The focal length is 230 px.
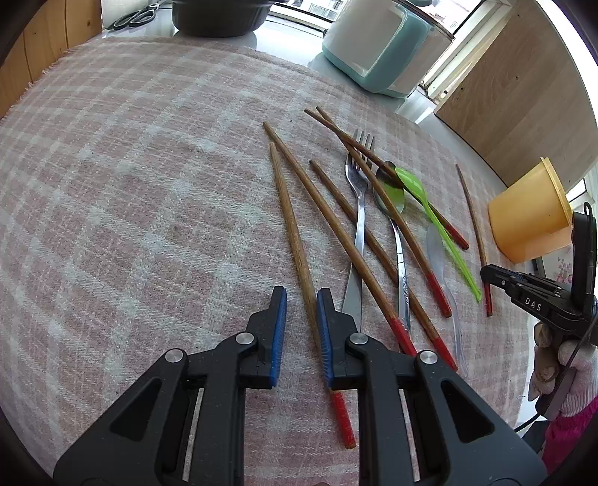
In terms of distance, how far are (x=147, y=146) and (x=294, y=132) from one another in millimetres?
118

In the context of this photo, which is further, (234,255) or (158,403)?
(234,255)

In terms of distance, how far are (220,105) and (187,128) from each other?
39 mm

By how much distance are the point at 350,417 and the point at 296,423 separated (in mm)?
36

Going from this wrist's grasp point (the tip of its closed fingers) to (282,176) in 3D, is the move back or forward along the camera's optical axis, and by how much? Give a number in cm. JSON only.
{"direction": "forward", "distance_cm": 2.5}

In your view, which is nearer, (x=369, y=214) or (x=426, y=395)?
(x=426, y=395)

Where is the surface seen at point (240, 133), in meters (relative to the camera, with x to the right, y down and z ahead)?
(-0.046, -0.079, 0.161)

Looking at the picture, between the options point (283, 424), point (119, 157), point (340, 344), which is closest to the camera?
point (340, 344)

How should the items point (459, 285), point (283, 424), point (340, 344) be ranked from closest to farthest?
point (340, 344) → point (283, 424) → point (459, 285)

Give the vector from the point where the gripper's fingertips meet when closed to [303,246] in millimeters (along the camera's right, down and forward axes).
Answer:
(2, -28, 14)

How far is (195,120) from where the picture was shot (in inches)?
5.95

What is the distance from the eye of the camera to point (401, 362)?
66 millimetres

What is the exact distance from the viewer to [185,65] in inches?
6.81

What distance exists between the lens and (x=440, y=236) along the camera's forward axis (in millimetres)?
198

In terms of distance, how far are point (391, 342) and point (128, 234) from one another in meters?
0.183

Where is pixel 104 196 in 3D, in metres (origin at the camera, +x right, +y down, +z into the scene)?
(-0.127, -0.026, 0.107)

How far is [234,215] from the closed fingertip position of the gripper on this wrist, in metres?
0.062

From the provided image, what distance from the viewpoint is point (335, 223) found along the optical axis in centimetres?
15.0

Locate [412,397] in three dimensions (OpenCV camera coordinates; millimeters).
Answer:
(39, 55, 57)

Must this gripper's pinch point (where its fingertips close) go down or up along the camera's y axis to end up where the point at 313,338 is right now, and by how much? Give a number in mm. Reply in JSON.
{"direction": "down", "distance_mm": 25}

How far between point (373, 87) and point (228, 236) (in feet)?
0.827

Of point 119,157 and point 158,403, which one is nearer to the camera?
point 158,403

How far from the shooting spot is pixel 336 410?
0.357 feet

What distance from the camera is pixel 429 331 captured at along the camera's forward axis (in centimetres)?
15.0

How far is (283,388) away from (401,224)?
0.477ft

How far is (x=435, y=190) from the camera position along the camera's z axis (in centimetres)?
22.6

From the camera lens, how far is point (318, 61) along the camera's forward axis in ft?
0.861
